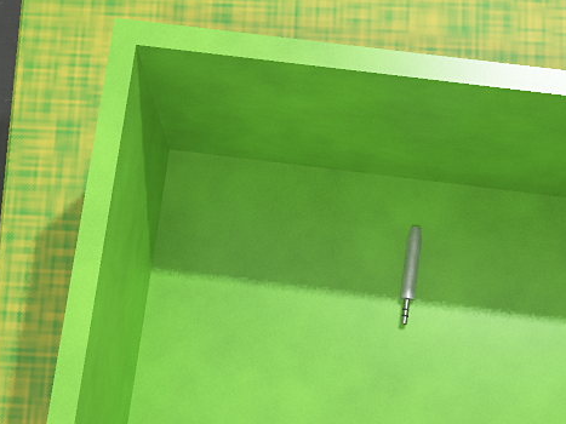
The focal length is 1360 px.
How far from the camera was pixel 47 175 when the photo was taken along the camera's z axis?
0.751 m

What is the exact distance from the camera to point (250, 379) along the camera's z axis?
0.722 meters

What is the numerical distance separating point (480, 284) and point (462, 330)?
1.06 inches

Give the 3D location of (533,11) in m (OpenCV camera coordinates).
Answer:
(0.142, -0.114, 0.771)

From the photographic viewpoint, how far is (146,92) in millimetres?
636

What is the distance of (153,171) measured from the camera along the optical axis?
2.279 feet

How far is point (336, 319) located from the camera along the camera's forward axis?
2.392 ft

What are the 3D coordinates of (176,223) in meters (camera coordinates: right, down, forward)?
(-0.058, 0.006, 0.742)

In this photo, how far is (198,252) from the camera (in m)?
0.738

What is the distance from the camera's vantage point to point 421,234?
28.90 inches

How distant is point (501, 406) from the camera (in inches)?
28.27

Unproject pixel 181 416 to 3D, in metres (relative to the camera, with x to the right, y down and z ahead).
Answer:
(-0.054, 0.107, 0.718)

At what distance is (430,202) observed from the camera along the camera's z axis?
2.439ft
